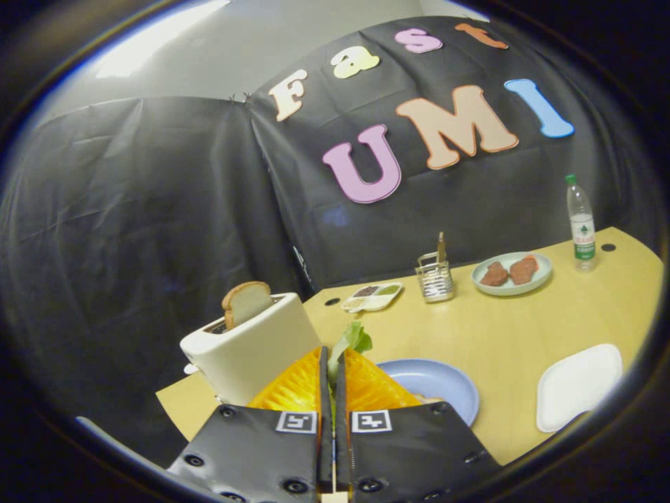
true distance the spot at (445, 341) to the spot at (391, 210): 641 millimetres
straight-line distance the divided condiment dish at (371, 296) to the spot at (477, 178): 592 millimetres
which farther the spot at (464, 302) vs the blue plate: the spot at (464, 302)
